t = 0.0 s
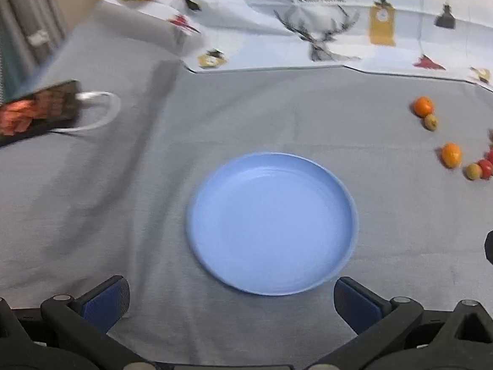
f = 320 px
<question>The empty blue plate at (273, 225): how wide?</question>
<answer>roughly 198 mm</answer>
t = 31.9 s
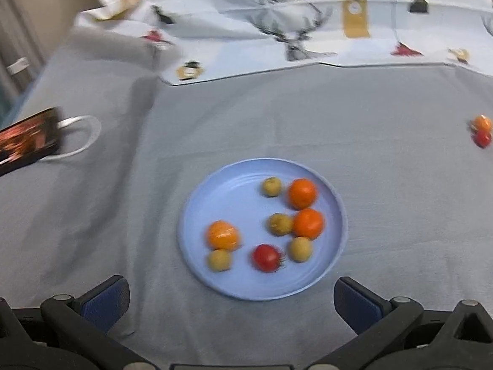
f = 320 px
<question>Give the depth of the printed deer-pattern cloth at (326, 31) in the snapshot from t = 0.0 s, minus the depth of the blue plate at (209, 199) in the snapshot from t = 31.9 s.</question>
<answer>195 mm</answer>
